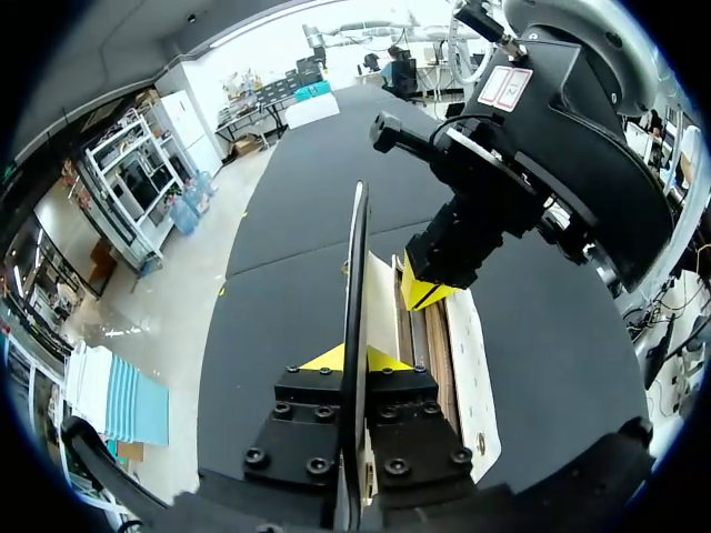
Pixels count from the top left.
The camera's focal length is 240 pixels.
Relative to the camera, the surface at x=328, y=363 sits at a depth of 9.7 centimeters.
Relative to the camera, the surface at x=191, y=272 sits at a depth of 197.2 centimeters.
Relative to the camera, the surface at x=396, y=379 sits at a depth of 8.1 centimeters.
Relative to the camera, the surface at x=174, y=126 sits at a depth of 251.6 centimeters.
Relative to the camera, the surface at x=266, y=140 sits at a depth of 412.9 centimeters.
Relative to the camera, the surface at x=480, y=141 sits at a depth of 8.4 centimeters.
